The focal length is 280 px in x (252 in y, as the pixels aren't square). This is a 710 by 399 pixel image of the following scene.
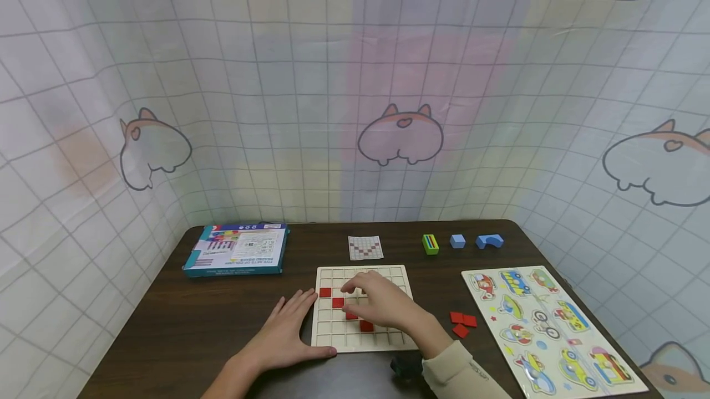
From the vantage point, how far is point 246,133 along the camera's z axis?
65.8 centimetres

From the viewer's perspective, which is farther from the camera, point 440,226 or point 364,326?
point 440,226

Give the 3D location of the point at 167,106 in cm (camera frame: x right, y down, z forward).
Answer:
(-41.0, -22.5, 60.0)

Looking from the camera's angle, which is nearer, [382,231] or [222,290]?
[222,290]

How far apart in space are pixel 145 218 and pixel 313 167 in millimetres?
401

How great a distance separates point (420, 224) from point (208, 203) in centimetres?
64.5

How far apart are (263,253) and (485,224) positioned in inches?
26.88

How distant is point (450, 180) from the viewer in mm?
775

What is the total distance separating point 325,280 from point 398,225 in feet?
1.036

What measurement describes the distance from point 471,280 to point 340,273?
325 millimetres

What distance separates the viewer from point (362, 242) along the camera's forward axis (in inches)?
31.27

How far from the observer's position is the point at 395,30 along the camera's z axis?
533 millimetres

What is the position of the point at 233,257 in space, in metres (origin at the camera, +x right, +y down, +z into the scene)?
(-0.308, 0.160, 0.691)

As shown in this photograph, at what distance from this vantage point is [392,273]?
0.688m

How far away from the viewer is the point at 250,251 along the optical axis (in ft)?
2.331

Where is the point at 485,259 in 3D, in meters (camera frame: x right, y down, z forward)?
(0.352, 0.180, 0.752)

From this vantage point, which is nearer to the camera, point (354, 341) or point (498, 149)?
point (354, 341)

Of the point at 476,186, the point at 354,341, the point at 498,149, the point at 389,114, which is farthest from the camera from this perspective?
the point at 476,186

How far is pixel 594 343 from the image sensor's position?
557 mm

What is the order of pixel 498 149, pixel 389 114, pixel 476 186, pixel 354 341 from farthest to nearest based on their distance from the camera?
pixel 476 186
pixel 498 149
pixel 389 114
pixel 354 341

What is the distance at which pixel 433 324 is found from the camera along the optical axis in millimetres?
465

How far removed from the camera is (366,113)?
639mm

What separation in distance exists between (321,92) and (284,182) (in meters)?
0.291
